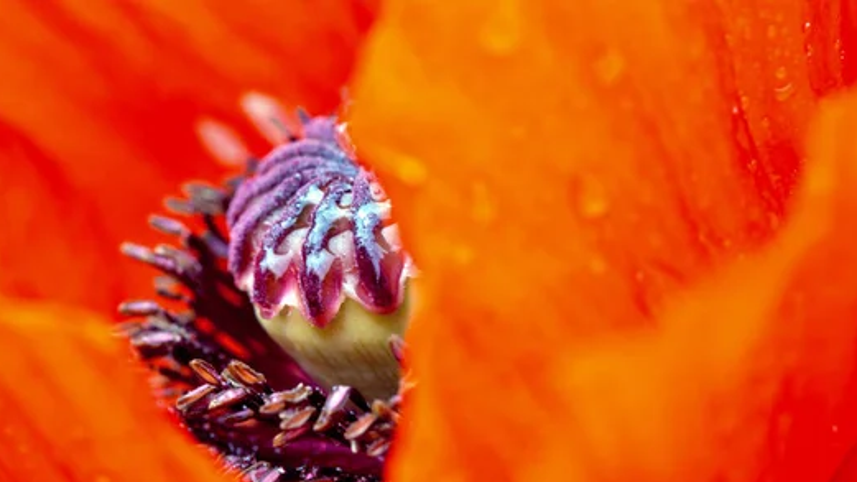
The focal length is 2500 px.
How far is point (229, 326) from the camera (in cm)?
23.6
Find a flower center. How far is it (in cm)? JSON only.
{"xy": [282, 321], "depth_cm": 21.0}
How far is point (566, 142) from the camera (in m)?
0.152
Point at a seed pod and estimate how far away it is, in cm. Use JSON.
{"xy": [323, 259], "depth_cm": 20.5}
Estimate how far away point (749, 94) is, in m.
0.162
